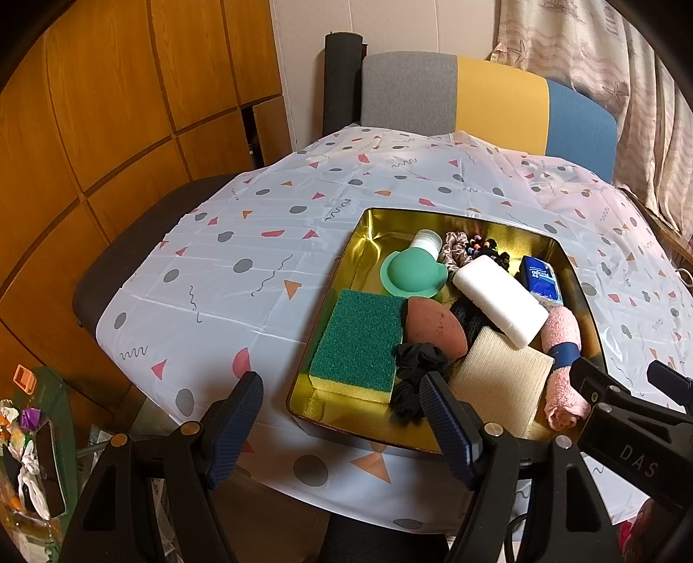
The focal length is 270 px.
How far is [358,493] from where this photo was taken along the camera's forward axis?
0.173 metres

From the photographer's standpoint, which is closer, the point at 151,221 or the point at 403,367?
the point at 403,367

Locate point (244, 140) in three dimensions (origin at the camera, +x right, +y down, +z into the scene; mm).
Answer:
(-429, -726, 981)

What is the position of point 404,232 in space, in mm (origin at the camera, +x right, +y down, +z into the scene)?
(88, -96, 350)

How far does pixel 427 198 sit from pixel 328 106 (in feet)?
2.933

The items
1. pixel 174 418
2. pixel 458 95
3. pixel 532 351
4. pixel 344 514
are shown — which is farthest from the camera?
pixel 458 95

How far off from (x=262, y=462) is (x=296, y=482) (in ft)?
0.114

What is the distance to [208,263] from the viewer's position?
1.232 ft

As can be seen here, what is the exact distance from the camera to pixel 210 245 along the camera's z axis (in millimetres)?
407

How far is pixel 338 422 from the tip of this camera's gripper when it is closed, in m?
0.101

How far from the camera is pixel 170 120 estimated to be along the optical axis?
22.96 inches

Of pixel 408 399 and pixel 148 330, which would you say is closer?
pixel 408 399

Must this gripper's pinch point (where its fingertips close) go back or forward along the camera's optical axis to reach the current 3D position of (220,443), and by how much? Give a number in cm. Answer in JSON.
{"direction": "back", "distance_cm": 6.3}

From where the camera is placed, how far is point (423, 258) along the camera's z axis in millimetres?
274

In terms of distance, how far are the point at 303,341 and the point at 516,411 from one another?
0.214 m

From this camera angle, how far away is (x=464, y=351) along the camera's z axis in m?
0.207

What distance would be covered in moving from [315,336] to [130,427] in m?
0.966

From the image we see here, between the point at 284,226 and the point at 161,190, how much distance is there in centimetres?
59.7

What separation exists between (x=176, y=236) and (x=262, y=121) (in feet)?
3.025

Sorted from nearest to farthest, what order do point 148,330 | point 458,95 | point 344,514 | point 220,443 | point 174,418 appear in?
point 220,443 → point 344,514 → point 174,418 → point 148,330 → point 458,95

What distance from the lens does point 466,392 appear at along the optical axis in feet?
0.643

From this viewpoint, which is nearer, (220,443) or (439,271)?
(220,443)

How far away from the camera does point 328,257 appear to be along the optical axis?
0.349 meters

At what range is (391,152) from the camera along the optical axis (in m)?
0.581

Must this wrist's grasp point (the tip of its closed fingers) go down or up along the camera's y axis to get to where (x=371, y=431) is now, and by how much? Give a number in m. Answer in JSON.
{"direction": "down", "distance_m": 0.071}

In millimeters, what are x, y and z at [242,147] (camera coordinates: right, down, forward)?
(-436, -691, 980)

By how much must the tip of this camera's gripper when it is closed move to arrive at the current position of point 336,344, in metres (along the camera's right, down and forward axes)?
(-0.003, 0.001, 0.094)
